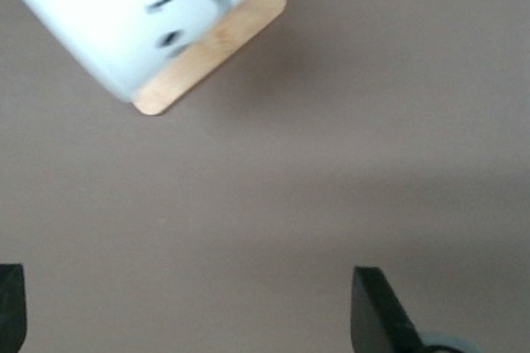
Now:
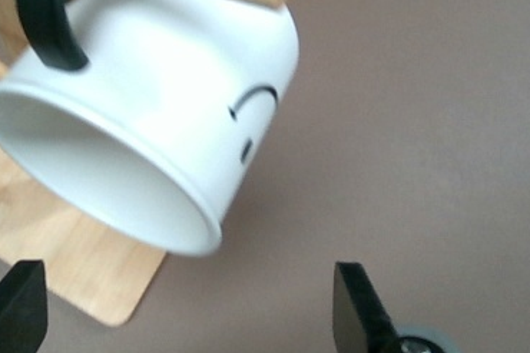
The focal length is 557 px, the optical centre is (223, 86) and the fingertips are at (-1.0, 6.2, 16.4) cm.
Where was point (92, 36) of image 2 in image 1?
out of view
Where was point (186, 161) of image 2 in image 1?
[103, 46]
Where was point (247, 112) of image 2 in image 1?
[167, 9]
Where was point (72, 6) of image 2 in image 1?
out of view
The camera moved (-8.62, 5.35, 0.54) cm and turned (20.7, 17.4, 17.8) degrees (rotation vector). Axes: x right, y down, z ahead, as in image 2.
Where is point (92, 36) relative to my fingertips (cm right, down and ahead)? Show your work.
Match in image 1: out of view, so can't triangulate
Depth ≈ 17.2 cm
Right of the camera = (x - centre x) · depth / focal length = (92 - 223) · 17.2 / 557 = -4.0 cm
Down from the camera = (y - centre y) · depth / focal length = (36 - 86) · 17.2 / 557 = -1.5 cm
From the fingertips = (right, down, depth) - fingertips = (-4.0, -1.5, 17.2) - (-1.0, 6.2, 16.4) = (-3.0, -7.7, 0.8) cm
Is that point where the fingertips would close? no
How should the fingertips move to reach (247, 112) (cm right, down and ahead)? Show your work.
Match in image 1: (167, 9)
Lens distortion: small
Without the rotation = (167, 9) rotated by (-20.7, -17.4, -17.8) degrees = (-8, 266)
Parallax in x = -8 - 247 = -255 px
Pixels from centre = -8 - 223 = -231 px
Depth = (focal length · move right - pixels from centre · move ahead) / parallax = (557 · (-8.62) - (-231) · 0.54) / (-255) = (-4801.34 - (-124.74)) / (-255) = -4676.6 / (-255) = 18.3 cm
Right of the camera = (x - centre x) · depth / focal length = (247 - 223) · 18.3 / 557 = 0.8 cm
Down from the camera = (y - centre y) · depth / focal length = (112 - 86) · 18.3 / 557 = 0.9 cm
From the fingertips = (right, down, depth) - fingertips = (0.8, 0.9, 18.3) - (-1.0, 6.2, 16.4) = (1.8, -5.3, 1.9) cm
Is that point where the fingertips would close? no
